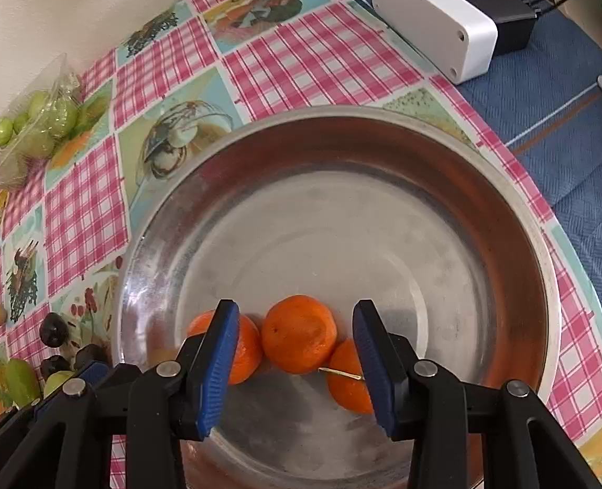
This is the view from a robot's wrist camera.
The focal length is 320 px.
* **depth reading for the spot at <519, 230>:** 12.3 centimeters
* **dist the spot at <368, 192> to the spot at <519, 230>:** 8.6 centimeters
* **the spot at <382, 357> depth (from camera):** 8.4 centimeters
* **farther item, the spot at <368, 192> vs the spot at <530, 384>:** the spot at <368, 192>
